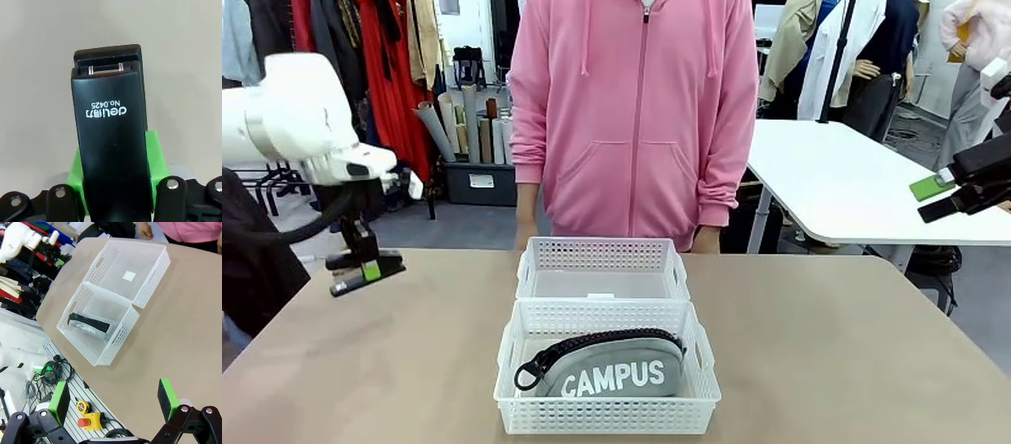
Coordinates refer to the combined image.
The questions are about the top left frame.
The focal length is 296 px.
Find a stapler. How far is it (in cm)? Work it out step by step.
Pixel: (110, 130)
Endpoints: (80, 153), (147, 147)
Apparent size = sqrt((147 - 80)**2 + (153 - 147)**2) = 67 px
Actual size ~ 2.7 cm
Distance from the camera = focal length * actual size / apparent size = 296 * 2.7 / 67 = 11.9 cm
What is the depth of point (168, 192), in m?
0.10
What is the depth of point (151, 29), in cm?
22.6
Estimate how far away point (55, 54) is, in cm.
23.0
